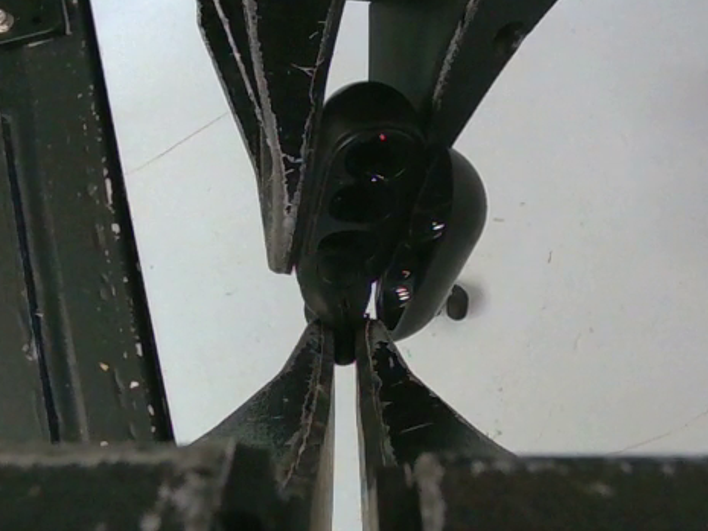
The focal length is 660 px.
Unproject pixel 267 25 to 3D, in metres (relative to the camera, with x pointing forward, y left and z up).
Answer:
(0.127, 0.017, 0.047)

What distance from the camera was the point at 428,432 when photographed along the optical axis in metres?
0.083

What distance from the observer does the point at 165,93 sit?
16.28 inches

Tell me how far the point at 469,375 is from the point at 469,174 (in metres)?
0.258

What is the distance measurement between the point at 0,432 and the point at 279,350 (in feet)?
0.558

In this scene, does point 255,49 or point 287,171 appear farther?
point 287,171

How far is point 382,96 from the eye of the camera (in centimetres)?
15.0

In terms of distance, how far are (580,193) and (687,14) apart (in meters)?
0.139

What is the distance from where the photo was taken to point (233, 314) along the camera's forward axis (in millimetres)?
394

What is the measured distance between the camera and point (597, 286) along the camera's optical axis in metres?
0.393

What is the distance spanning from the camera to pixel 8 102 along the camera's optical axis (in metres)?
0.411

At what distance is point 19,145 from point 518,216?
314 millimetres

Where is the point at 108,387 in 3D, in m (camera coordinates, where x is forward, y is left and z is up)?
(0.387, 0.145, -0.072)

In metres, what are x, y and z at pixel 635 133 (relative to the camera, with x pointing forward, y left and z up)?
(0.405, -0.175, 0.082)

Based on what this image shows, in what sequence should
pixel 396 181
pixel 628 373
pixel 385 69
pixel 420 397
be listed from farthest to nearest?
pixel 628 373, pixel 385 69, pixel 396 181, pixel 420 397

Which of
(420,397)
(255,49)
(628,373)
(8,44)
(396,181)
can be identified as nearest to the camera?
(420,397)

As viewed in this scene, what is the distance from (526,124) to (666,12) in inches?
4.66

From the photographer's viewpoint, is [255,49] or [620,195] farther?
[620,195]

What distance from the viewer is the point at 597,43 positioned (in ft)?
1.355

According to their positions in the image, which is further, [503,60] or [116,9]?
[116,9]

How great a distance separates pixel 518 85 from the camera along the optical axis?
0.410 m

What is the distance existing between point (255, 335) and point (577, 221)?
20.7 cm

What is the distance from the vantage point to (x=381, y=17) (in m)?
0.184
